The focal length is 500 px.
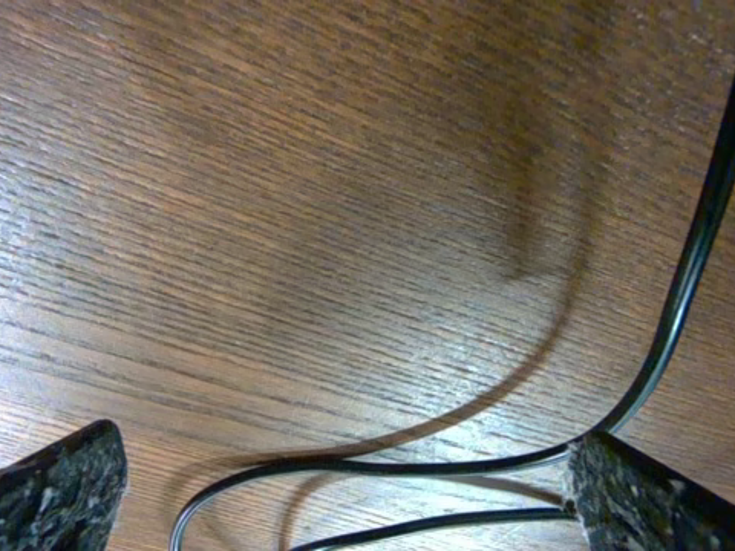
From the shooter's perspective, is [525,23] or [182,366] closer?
[525,23]

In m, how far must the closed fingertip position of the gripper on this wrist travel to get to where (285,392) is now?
0.037

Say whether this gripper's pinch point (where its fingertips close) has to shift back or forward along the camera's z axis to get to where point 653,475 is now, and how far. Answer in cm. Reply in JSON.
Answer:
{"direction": "back", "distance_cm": 2.0}

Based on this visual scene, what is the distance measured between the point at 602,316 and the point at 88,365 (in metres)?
0.125

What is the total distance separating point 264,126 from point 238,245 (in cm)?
2.6

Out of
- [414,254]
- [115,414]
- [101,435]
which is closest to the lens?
[101,435]

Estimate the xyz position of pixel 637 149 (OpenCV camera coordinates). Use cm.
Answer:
(5.3, -2.5, 9.8)

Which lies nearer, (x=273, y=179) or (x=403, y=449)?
(x=273, y=179)

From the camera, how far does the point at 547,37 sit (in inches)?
3.46

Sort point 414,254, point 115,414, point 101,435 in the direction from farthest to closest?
point 115,414 → point 414,254 → point 101,435

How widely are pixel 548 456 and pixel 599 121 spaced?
0.091 metres

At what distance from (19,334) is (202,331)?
0.146 feet

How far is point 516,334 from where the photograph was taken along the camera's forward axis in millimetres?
118

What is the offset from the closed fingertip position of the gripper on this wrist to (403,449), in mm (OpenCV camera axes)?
(12, 14, 41)

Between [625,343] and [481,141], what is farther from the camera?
[625,343]

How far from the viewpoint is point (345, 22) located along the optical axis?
86 millimetres

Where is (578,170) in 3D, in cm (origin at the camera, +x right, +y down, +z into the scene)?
(4.2, -2.1, 9.9)

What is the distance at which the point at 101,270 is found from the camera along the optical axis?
109 millimetres

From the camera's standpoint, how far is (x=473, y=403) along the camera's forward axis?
0.129m

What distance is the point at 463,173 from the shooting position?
0.327 feet

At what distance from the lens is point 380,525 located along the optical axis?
0.152 meters

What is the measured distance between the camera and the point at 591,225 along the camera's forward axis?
10.5 centimetres

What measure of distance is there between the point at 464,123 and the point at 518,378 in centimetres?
6.6

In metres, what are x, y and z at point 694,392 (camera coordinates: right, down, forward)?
(0.084, 0.030, 0.128)

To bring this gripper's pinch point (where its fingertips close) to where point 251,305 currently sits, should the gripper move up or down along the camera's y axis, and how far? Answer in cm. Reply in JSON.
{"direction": "up", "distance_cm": 2.7}

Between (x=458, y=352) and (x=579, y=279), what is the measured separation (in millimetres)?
32

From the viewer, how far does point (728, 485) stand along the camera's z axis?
0.145m
